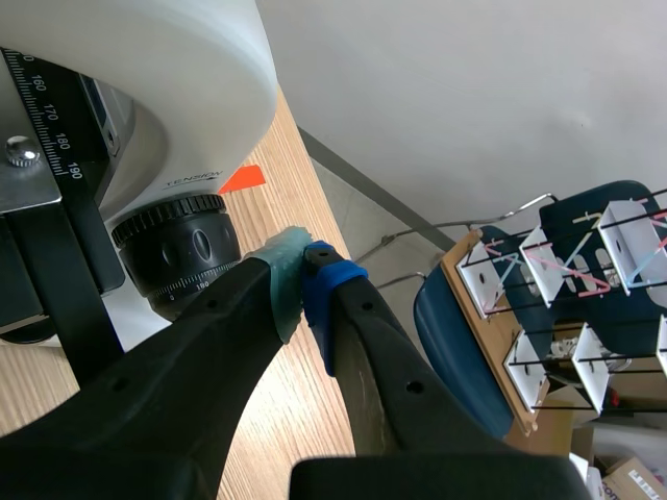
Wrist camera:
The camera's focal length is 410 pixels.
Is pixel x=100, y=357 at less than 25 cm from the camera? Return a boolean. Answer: True
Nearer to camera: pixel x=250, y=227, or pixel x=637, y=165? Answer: Pixel x=250, y=227.
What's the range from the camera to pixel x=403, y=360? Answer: 7.3 cm.
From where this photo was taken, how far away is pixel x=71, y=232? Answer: 12.5 cm.
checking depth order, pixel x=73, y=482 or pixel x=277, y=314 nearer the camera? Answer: Pixel x=73, y=482.
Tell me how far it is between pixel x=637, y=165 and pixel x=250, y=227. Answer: 112.4 cm.
